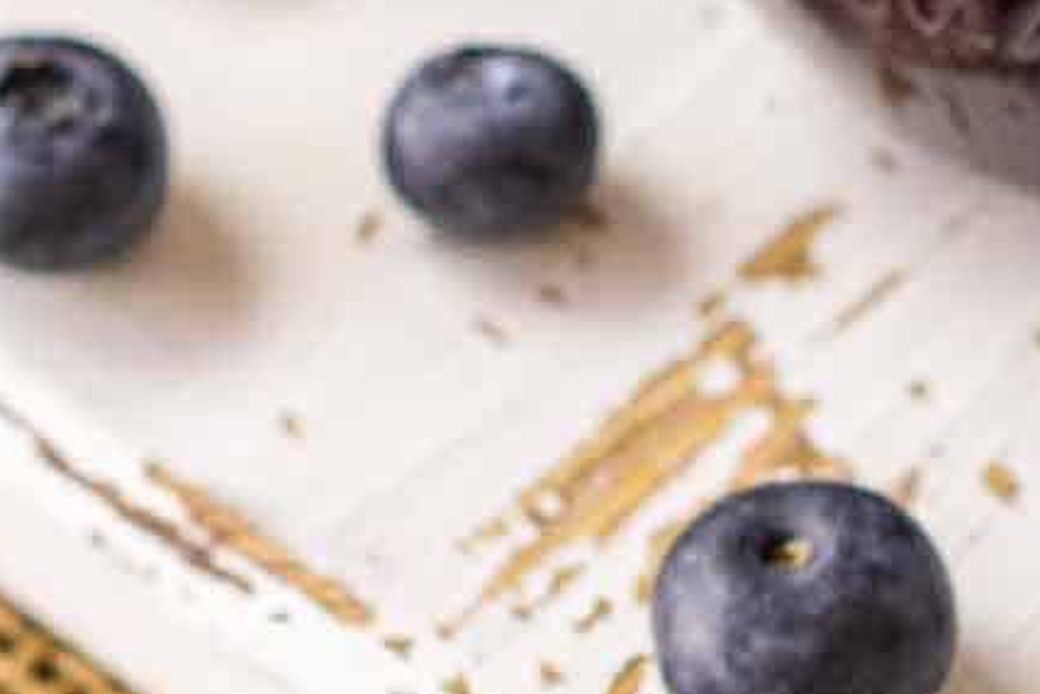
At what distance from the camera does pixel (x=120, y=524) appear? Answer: Depth: 483 mm.
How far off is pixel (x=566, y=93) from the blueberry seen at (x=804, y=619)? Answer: They're about 44 mm apart.
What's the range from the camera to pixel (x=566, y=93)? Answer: 493 mm from the camera.
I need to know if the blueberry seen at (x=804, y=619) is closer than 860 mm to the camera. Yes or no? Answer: Yes.
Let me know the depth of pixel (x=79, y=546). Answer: 486 mm from the camera.
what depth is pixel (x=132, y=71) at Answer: Estimated at 498 mm.
